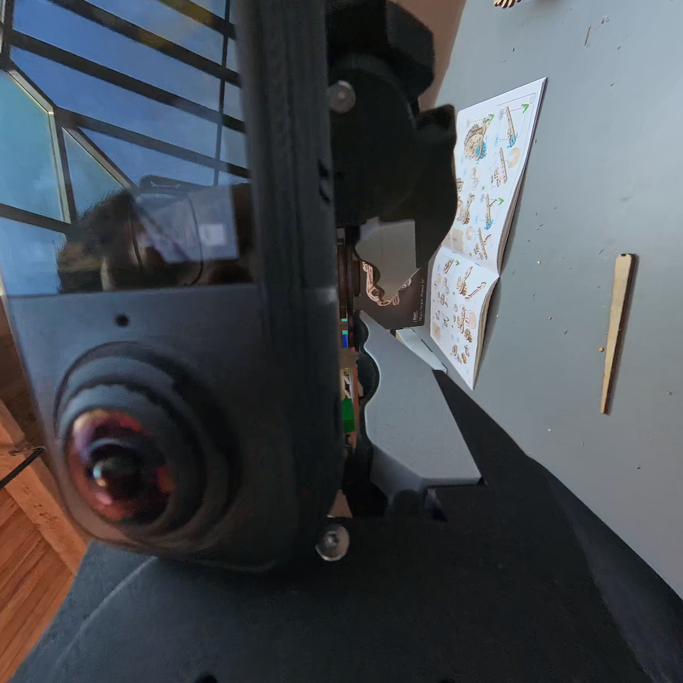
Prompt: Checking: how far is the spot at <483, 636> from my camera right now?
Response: approx. 1.6 in

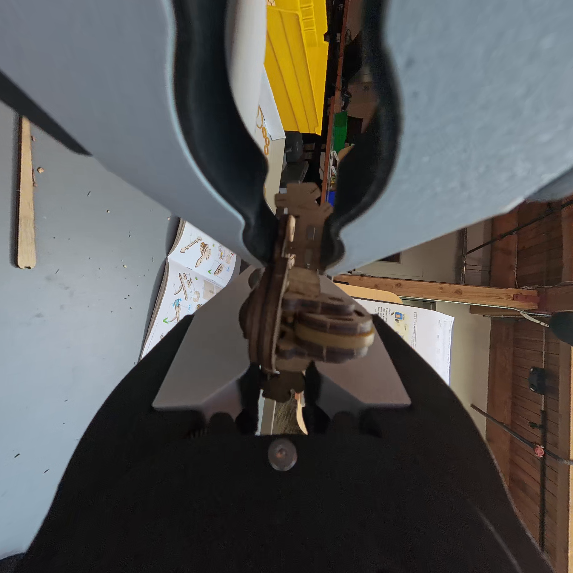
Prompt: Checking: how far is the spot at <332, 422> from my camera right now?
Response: approx. 2.3 in

